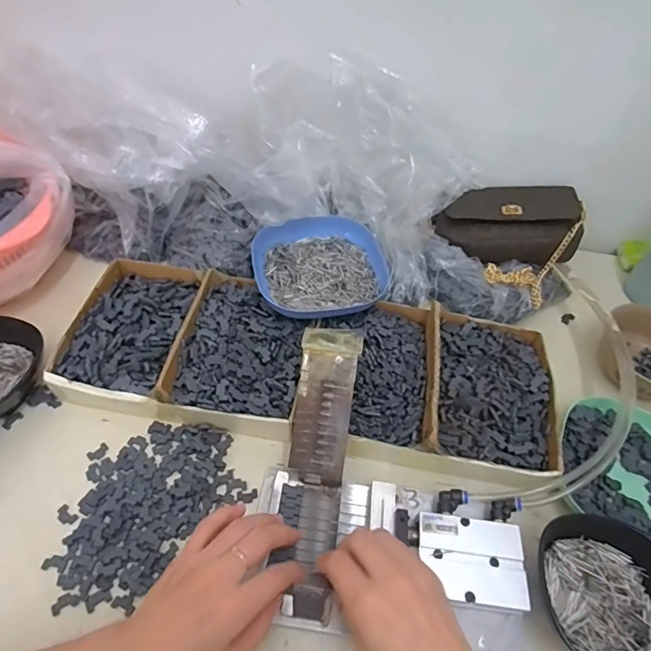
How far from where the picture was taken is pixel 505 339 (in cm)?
49.3

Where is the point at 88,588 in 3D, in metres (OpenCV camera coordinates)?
(-0.185, 0.206, 0.358)

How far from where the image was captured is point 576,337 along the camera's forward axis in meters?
0.557

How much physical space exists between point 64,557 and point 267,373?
0.222m

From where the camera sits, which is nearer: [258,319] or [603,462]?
[603,462]

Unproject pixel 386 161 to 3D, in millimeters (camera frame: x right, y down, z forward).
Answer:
(74, -198, 554)

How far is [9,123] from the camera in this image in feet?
1.674

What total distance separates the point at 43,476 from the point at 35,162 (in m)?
0.327

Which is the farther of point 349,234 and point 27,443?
point 349,234

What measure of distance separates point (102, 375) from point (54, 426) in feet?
0.222

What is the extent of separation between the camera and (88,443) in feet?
1.402

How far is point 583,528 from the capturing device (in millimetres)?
383

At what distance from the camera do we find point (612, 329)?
1.596 feet

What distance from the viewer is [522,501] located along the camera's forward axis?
1.283ft

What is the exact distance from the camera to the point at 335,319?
0.489 metres

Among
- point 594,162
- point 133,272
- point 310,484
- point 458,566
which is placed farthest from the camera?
point 594,162

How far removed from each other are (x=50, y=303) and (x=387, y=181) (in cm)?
42.4

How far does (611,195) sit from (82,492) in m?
0.682

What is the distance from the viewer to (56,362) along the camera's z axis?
43.4cm

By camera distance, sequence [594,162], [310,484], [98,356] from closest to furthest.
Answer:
1. [310,484]
2. [98,356]
3. [594,162]

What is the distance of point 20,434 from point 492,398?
17.91 inches

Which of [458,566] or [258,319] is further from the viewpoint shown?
[258,319]

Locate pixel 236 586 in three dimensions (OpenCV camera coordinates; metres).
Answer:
(-0.058, 0.170, 0.299)
